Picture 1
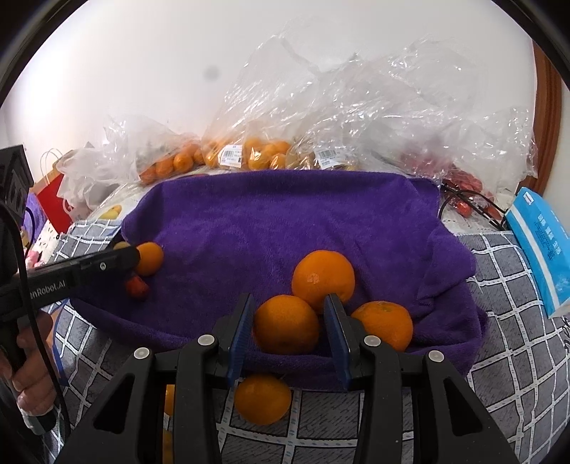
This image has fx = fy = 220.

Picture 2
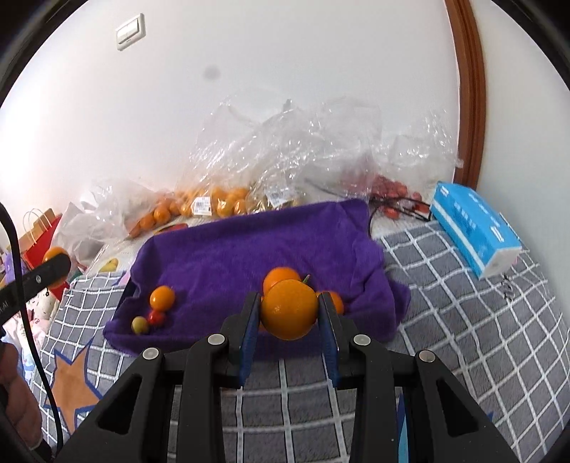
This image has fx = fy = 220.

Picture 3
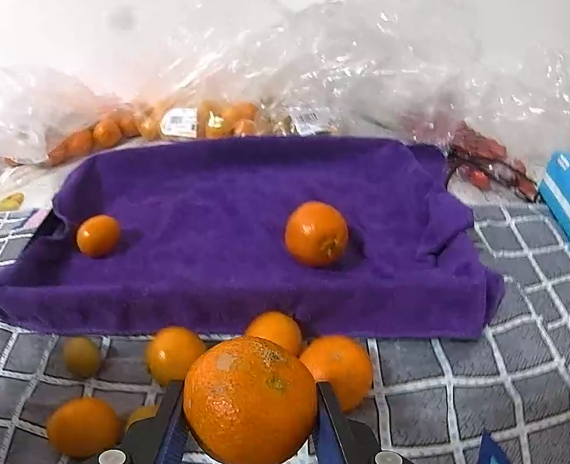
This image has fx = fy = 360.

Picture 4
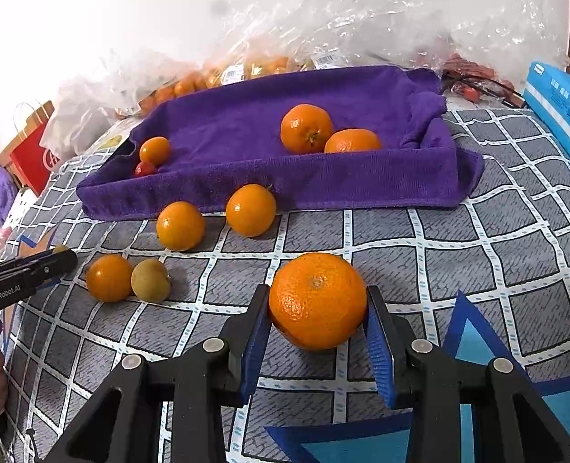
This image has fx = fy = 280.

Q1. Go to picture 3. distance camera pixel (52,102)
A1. The range from the camera to pixel (52,102) is 360 millimeters.

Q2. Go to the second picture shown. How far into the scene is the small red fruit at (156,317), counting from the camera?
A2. The small red fruit at (156,317) sits 219 millimeters from the camera.

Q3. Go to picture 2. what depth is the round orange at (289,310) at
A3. Along the camera's viewing axis, the round orange at (289,310) is 103 millimeters out.

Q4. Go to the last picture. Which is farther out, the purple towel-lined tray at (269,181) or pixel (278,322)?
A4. For the purple towel-lined tray at (269,181) versus pixel (278,322), the deeper object is the purple towel-lined tray at (269,181).

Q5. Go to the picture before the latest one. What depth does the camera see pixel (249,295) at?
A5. Looking through the camera, pixel (249,295) is about 194 millimeters away.

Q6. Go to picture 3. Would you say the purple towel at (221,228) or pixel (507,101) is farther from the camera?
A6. Of the two, the purple towel at (221,228) and pixel (507,101), the farther is pixel (507,101).

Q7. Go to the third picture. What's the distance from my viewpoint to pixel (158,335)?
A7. The distance between the lens and pixel (158,335) is 180 millimeters.

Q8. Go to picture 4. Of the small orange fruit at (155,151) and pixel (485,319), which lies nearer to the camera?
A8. For the small orange fruit at (155,151) versus pixel (485,319), closer to the camera is pixel (485,319).

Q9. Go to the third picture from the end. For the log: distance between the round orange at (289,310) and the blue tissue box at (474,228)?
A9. The 3D distance between the round orange at (289,310) and the blue tissue box at (474,228) comes to 270 millimeters.

